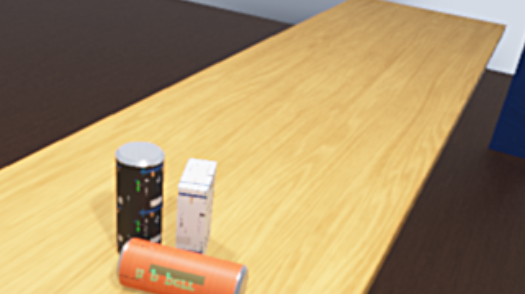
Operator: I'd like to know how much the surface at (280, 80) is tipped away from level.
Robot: 0°
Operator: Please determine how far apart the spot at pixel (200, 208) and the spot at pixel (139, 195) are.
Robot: 7 centimeters
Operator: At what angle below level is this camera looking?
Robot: 26°
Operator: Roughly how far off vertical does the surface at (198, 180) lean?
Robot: 89°
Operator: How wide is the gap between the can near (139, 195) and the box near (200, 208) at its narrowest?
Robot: 2 centimeters
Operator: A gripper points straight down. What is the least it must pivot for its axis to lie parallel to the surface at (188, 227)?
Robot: 0°
